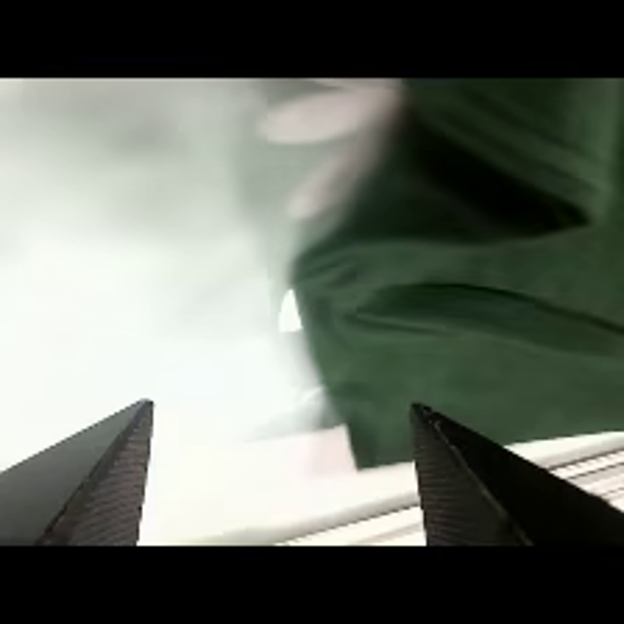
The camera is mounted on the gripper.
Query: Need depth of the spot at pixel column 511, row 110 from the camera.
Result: 21.3 centimeters
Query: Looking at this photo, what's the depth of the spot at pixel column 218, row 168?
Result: 18.7 centimeters
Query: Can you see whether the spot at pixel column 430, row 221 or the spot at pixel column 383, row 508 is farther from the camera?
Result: the spot at pixel column 383, row 508
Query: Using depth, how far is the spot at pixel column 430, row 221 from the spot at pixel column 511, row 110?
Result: 4.3 centimeters
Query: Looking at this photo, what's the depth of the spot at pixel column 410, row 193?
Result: 21.4 centimeters
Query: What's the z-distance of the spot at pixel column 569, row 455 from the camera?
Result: 33.3 centimeters
